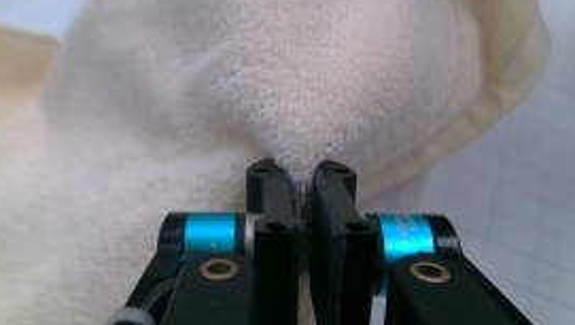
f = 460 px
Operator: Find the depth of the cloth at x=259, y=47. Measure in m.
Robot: 0.144
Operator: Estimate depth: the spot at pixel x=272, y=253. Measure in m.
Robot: 0.082
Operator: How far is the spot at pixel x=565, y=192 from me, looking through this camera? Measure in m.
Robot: 0.263
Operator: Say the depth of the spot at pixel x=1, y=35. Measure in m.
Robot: 0.269
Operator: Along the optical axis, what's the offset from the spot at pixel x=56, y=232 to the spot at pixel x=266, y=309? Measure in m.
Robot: -0.117
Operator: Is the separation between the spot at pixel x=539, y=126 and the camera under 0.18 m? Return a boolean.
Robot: False
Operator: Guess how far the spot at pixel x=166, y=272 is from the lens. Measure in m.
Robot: 0.078
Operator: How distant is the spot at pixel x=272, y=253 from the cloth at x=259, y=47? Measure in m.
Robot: 0.081
